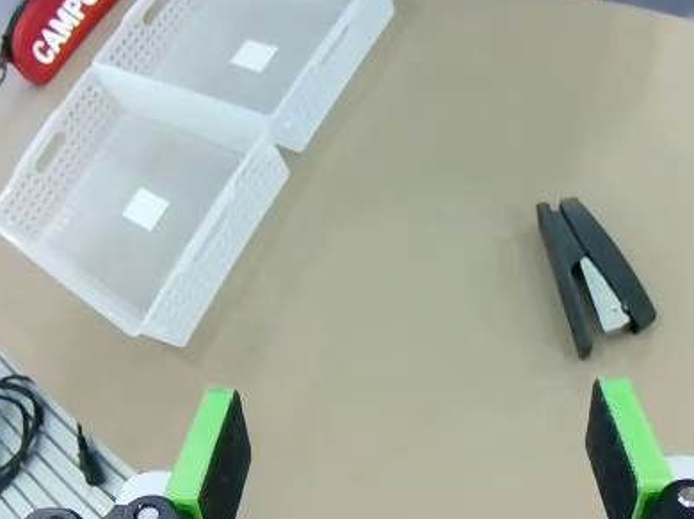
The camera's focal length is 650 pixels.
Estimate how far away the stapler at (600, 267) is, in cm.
48.5
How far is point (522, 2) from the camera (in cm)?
62.7
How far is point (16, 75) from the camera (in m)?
0.847
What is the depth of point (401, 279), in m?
0.524
